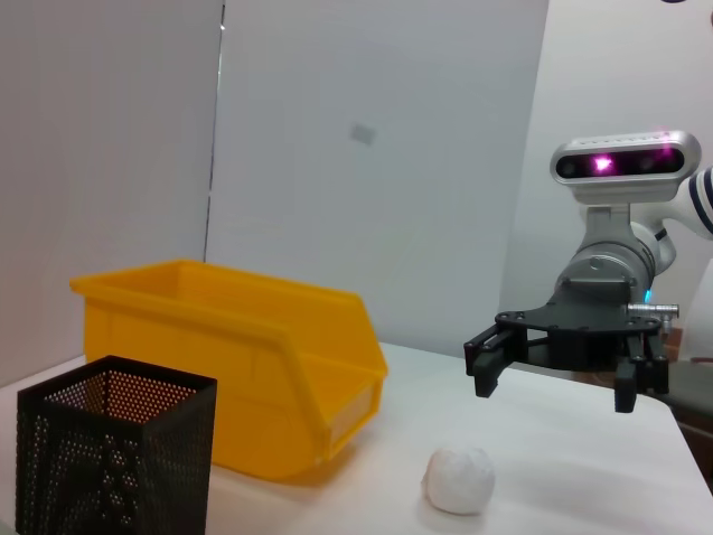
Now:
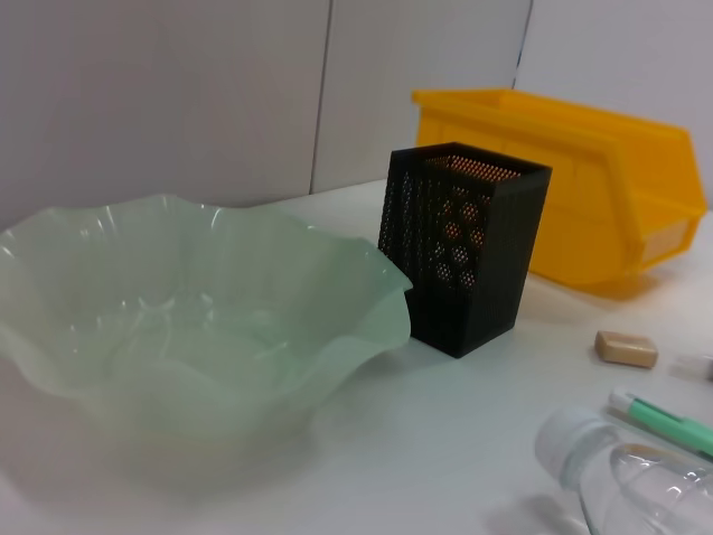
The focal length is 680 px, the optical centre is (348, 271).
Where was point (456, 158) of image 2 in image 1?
[113, 373]
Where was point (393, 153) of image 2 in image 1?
[20, 394]
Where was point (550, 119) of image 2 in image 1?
[234, 290]
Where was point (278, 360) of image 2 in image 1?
out of view
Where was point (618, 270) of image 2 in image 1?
[310, 459]
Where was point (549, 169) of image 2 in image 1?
[214, 382]
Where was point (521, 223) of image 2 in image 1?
[188, 451]
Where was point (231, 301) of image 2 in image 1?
out of view
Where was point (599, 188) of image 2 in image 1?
[279, 377]
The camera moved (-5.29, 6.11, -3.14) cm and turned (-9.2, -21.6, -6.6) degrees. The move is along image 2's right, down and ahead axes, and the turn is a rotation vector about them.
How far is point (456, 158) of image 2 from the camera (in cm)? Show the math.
In image 1: (113, 373)
Lens distortion: small
Corrected for the turn = (113, 373) rotated by (9.2, 21.6, 6.6) degrees = (376, 248)
Parallax in y = 248 - 158 = 90 px
Pixels from centre = 248 - 271 = -23 px
Depth = (focal length × move down - pixels from centre × move ahead) / parallax = (680 × 6.11 - (-23) × (-3.14)) / 90 = (4154.8 - 72.22) / 90 = 4082.58 / 90 = 45.4 cm
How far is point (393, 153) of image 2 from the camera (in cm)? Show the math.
In image 1: (20, 394)
Lens distortion: small
Corrected for the turn = (20, 394) rotated by (9.2, 21.6, 6.6) degrees = (296, 256)
Parallax in y = 256 - 153 = 103 px
Pixels from centre = 256 - 271 = -15 px
Depth = (focal length × move down - pixels from centre × move ahead) / parallax = (680 × 6.11 - (-15) × (-3.14)) / 103 = (4154.8 - 47.1) / 103 = 4107.7 / 103 = 39.9 cm
